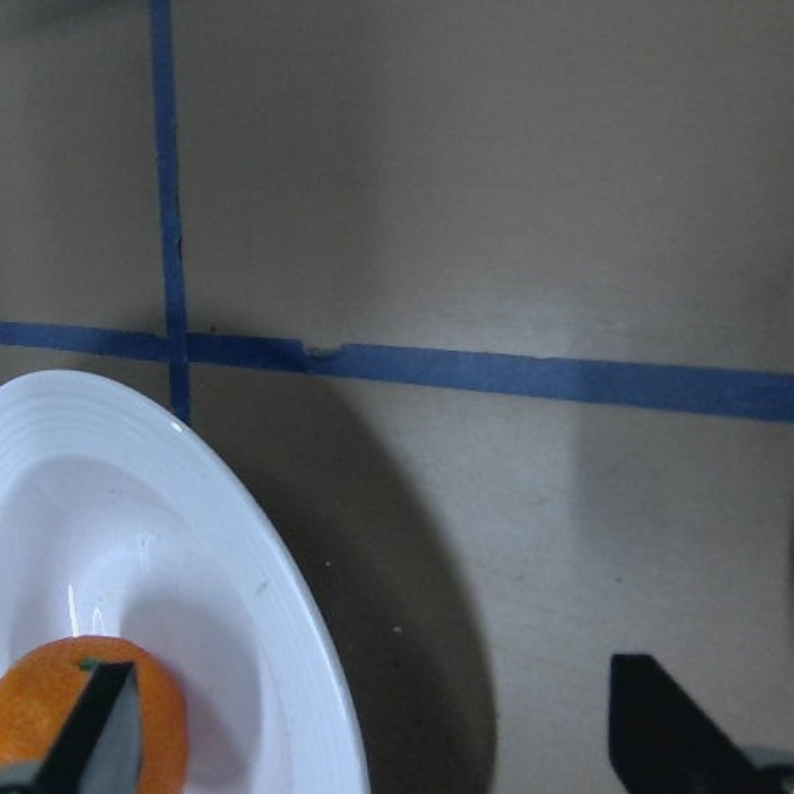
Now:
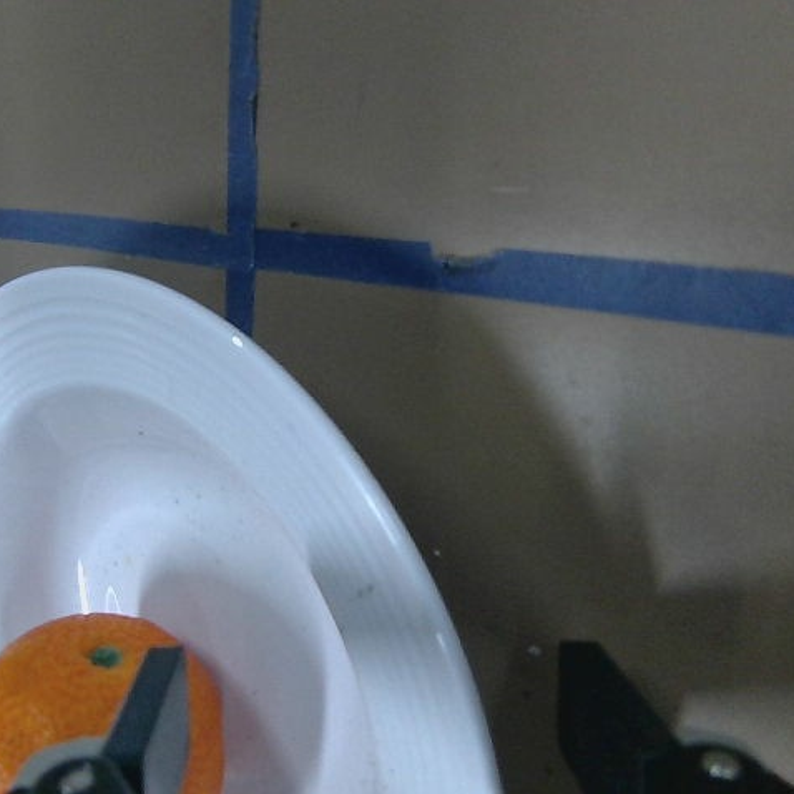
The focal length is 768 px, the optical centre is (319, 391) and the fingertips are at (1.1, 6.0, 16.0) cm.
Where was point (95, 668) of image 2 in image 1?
[81, 672]
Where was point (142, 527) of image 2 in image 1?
[118, 566]
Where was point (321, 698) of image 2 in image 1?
[258, 693]
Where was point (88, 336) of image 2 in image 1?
[67, 420]
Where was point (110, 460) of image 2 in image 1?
[91, 514]
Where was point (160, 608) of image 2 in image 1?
[136, 629]
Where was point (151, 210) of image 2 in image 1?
[112, 320]
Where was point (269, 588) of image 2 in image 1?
[216, 609]
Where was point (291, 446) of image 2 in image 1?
[211, 495]
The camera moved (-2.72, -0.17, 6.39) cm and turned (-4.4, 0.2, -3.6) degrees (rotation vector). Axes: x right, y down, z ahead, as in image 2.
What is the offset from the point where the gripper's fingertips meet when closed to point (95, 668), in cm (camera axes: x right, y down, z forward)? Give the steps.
Same point in image 1: (81, 672)
Lens distortion: small
Without the rotation = (81, 672) rotated by (4.4, -0.2, 3.6) degrees = (69, 592)
Disparity in y = 592 - 668 = -76 px
Pixels from centre = 592 - 391 = 201 px
Depth = (focal length * move down - pixels from centre * move ahead) / disparity = (768 * (-0.17) - 201 * 6.39) / (-76) = (-130.56 - 1284.39) / (-76) = -1414.95 / (-76) = 18.6 cm
Right of the camera = (x - centre x) * depth / focal length = (95 - 319) * 18.6 / 768 = -5.4 cm
Down from the camera = (y - centre y) * depth / focal length = (668 - 391) * 18.6 / 768 = 6.7 cm
From the fingertips = (right, down, depth) - fingertips = (-5.4, 6.7, 18.6) - (1.1, 6.0, 16.0) = (-6.5, 0.7, 2.6) cm
Between the fingers? no
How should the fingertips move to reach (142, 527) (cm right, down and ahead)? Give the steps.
Same point in image 1: (118, 566)
Lens distortion: small
Without the rotation = (118, 566) rotated by (4.4, -0.2, 3.6) degrees = (109, 492)
Disparity in y = 492 - 527 = -35 px
Pixels from centre = 492 - 391 = 101 px
Depth = (focal length * move down - pixels from centre * move ahead) / disparity = (768 * (-0.17) - 101 * 6.39) / (-35) = (-130.56 - 645.39) / (-35) = -775.95 / (-35) = 22.2 cm
Right of the camera = (x - centre x) * depth / focal length = (142 - 319) * 22.2 / 768 = -5.1 cm
Down from the camera = (y - centre y) * depth / focal length = (527 - 391) * 22.2 / 768 = 3.9 cm
From the fingertips = (right, down, depth) - fingertips = (-5.1, 3.9, 22.2) - (1.1, 6.0, 16.0) = (-6.2, -2.1, 6.2) cm
Between the fingers? no
